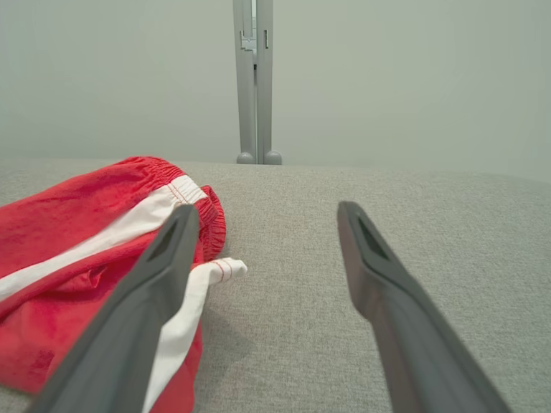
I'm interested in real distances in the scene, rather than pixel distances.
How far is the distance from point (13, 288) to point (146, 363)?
0.181m

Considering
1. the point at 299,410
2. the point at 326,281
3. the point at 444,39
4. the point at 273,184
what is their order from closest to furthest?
the point at 299,410
the point at 326,281
the point at 273,184
the point at 444,39

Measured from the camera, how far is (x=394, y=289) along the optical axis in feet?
0.267

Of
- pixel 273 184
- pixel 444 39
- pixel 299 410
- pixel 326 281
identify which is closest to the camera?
pixel 299 410

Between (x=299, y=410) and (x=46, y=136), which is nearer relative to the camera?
(x=299, y=410)

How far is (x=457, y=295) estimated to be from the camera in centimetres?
27.6

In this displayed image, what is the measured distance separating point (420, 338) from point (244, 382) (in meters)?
0.168

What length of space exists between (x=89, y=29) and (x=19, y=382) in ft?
1.962

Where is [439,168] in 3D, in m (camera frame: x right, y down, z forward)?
(0.328, -0.076, 0.725)

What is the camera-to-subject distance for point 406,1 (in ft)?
1.860

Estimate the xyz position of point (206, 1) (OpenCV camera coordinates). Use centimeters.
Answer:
(-11.4, -33.8, 55.7)

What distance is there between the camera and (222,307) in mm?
254

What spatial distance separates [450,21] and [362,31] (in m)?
0.148

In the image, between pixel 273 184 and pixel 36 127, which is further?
pixel 36 127

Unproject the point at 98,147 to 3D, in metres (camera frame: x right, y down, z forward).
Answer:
(-0.360, -0.120, 0.693)

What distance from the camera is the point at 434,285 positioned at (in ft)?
0.927

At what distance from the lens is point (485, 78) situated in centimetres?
63.8

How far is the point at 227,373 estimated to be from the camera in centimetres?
21.6

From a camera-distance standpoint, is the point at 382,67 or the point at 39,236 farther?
the point at 382,67

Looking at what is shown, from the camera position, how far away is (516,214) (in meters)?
0.381

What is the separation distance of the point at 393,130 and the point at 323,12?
250 mm

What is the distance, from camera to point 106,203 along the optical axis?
22.4 cm

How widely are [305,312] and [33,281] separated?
17.6 cm
